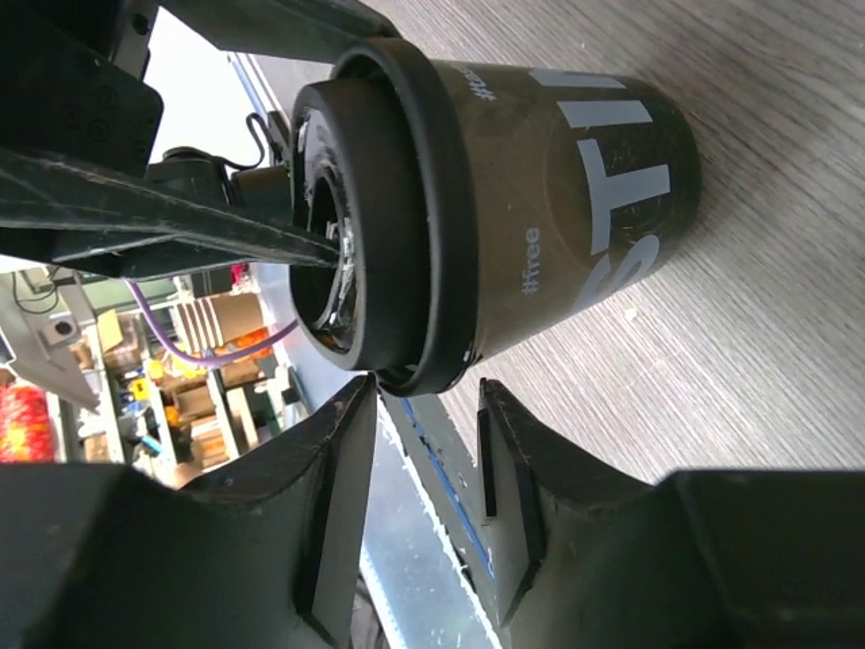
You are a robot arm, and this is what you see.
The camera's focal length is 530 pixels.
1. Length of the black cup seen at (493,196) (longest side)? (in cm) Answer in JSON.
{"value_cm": 11.9}
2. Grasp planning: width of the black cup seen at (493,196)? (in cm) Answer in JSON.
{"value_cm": 6.9}
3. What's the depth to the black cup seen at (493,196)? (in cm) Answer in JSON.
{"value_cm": 10.8}
